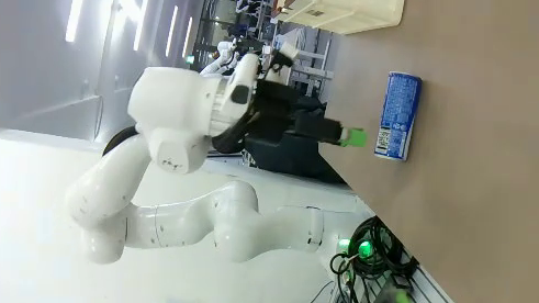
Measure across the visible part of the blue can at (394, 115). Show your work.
Actual span ≈ 5.0 cm
Edge pixels: (382, 113), (414, 119)
Span in pixels = √((414 − 382)² + (119 − 113)²) = 33 px
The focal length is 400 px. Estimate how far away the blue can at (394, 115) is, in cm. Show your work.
Depth = focal length × actual span ÷ span in pixels = 400 × 5.0 ÷ 33 = 60.6 cm
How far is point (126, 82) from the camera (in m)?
4.16
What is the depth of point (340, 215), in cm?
101.5
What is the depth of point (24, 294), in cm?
187.6
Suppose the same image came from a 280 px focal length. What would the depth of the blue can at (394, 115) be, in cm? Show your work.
Depth = focal length × actual span ÷ span in pixels = 280 × 5.0 ÷ 33 = 42.4 cm
